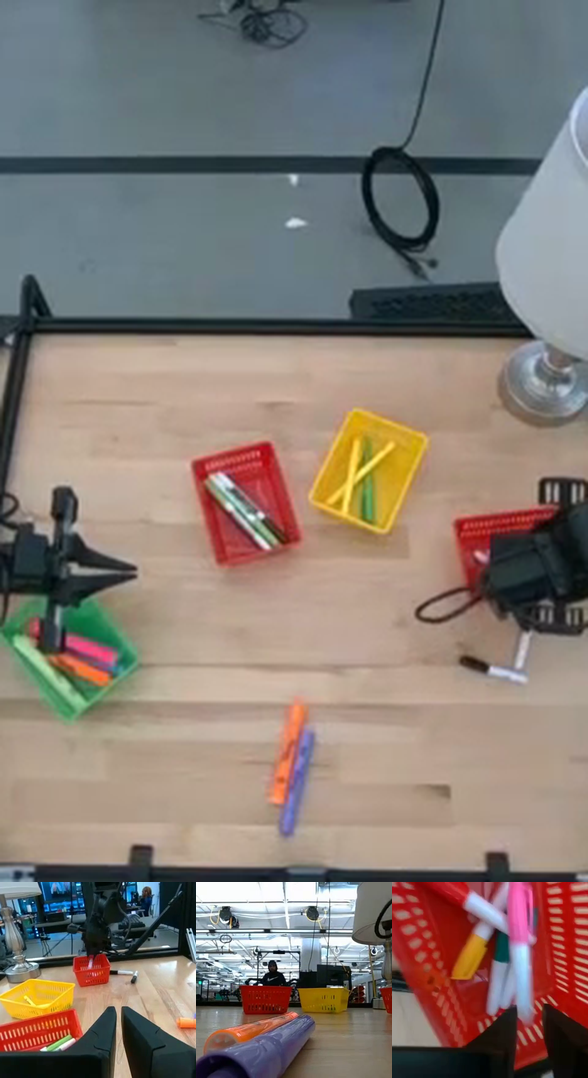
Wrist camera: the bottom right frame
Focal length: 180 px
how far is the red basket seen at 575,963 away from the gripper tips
5 cm.
